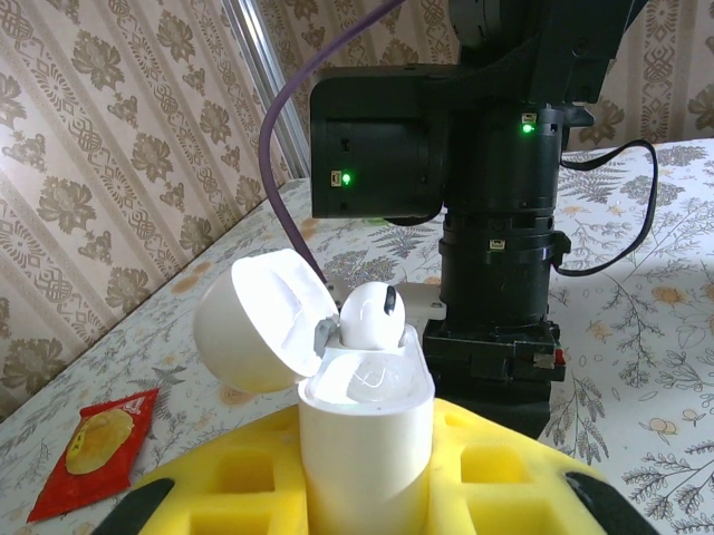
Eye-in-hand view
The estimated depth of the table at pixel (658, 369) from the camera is 0.296 metres.
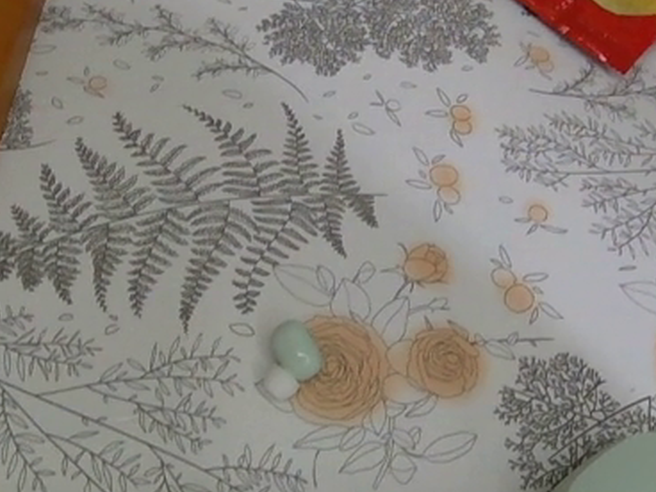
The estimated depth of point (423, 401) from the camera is 0.255 metres.
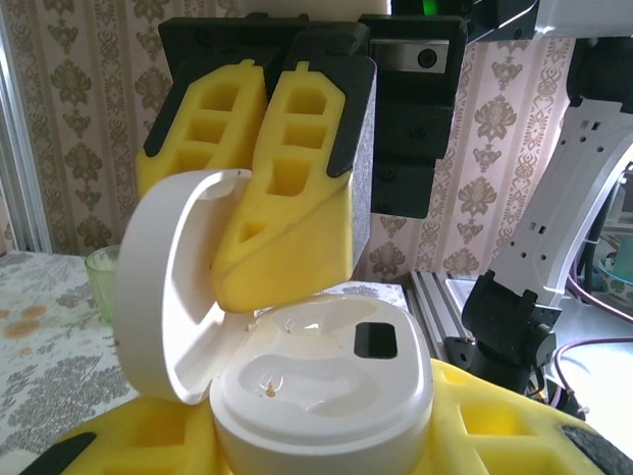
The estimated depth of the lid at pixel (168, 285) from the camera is 0.062 metres.
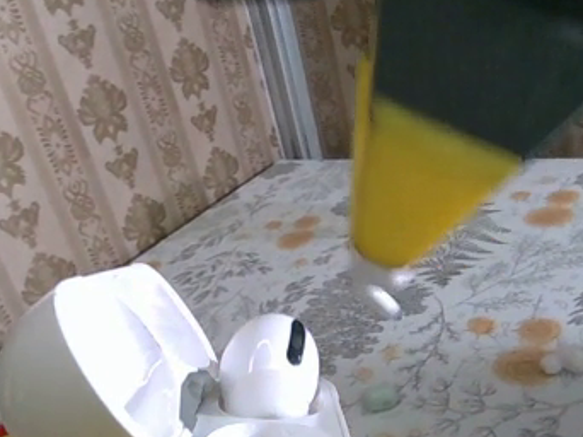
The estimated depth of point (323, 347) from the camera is 0.495 metres.
